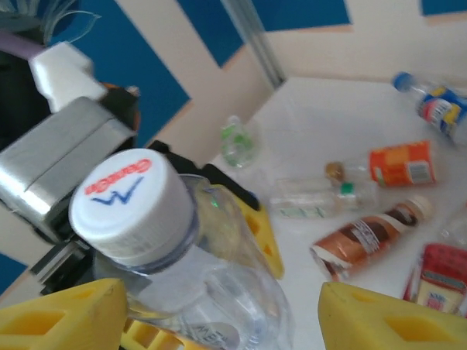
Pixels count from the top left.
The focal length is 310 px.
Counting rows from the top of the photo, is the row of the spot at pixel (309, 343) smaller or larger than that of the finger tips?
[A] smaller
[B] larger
B
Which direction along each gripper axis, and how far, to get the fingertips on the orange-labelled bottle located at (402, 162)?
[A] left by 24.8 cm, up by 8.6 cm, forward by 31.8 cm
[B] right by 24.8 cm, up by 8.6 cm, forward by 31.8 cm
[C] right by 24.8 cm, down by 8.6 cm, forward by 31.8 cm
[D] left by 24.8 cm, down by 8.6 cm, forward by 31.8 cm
C
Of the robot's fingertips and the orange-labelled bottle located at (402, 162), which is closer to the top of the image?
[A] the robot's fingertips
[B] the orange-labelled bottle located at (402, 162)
B
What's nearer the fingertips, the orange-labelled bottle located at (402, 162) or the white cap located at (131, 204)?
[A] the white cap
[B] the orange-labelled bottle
A
